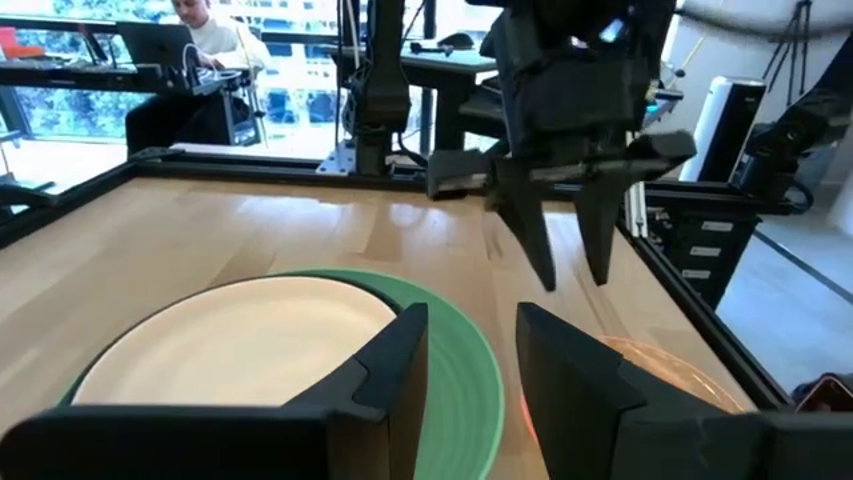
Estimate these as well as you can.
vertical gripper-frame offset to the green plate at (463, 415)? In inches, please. The green plate at (463, 415) is 5.6 inches down.
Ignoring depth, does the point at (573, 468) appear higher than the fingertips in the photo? No.
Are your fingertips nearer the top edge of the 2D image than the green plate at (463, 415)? Yes.
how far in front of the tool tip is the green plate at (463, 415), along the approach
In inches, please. Looks like 5.0 inches.
